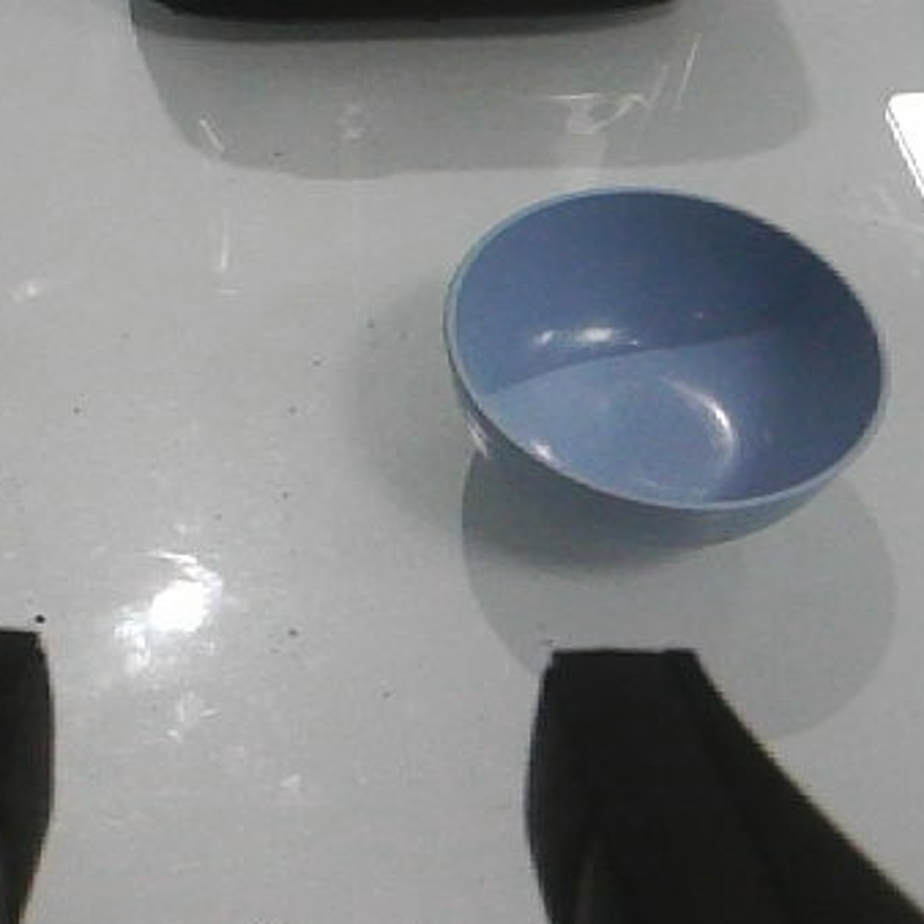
I need the width of the blue bowl. Answer in m. No need to be exact. Return JSON.
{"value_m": 0.13}
depth from camera for the blue bowl
Answer in m. No need to be exact. Return JSON.
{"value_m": 0.47}
